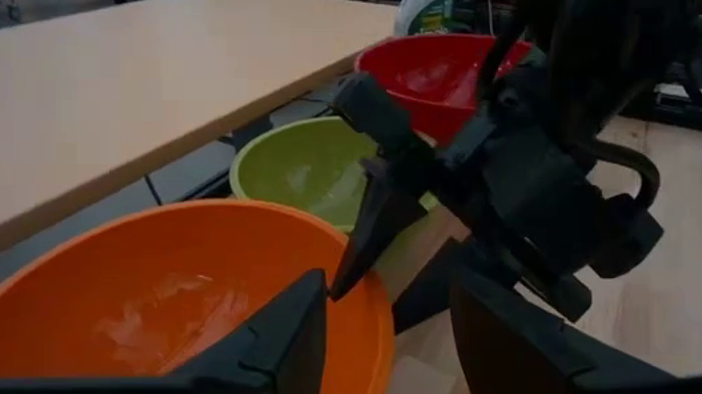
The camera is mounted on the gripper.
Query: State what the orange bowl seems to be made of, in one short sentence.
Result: The orange bowl seems to be made of plastic.
Query: Which has more distance from the camera: the point at <116, 37> or the orange bowl @ <156, 304>? Tell me briefly.
Result: The point at <116, 37> is the farther one.
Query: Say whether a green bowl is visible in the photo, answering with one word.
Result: Yes
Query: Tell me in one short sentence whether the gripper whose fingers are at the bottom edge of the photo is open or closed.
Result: The gripper is open.
Query: Depth reading at the point at <398, 282>? Tell me briefly.
Result: Its depth is about 36.7 cm.
